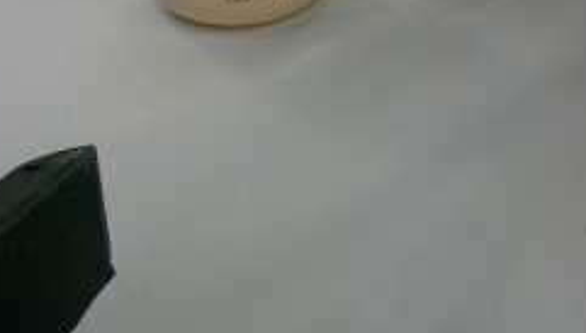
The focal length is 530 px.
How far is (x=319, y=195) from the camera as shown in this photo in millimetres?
195

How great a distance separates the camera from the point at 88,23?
0.290 metres

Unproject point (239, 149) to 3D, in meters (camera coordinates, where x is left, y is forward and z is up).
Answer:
(0.021, 0.214, 0.007)

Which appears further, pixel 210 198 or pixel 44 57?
pixel 44 57

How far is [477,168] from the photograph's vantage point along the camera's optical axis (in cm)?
20.1

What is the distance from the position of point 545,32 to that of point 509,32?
0.019m

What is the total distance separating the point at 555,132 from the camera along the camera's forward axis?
212mm

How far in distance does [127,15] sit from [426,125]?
0.591 feet

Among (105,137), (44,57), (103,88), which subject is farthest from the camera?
(44,57)

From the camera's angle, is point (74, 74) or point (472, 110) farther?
point (74, 74)

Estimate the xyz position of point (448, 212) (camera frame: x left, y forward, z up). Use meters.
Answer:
(-0.055, 0.186, -0.016)

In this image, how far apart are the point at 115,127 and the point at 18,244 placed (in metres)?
0.166

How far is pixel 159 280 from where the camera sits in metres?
0.173

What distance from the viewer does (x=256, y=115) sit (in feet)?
0.748

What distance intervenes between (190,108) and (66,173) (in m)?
0.158

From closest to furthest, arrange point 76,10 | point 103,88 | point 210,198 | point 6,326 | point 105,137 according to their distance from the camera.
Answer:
1. point 6,326
2. point 210,198
3. point 105,137
4. point 103,88
5. point 76,10

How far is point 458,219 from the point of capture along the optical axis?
18.4cm

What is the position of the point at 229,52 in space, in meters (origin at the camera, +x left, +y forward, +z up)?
(0.032, 0.264, 0.058)

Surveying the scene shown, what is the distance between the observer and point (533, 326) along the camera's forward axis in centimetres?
15.5

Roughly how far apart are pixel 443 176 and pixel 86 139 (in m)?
0.146

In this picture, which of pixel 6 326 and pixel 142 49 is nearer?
pixel 6 326

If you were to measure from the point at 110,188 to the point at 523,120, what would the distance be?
0.557ft

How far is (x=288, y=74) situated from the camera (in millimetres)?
249
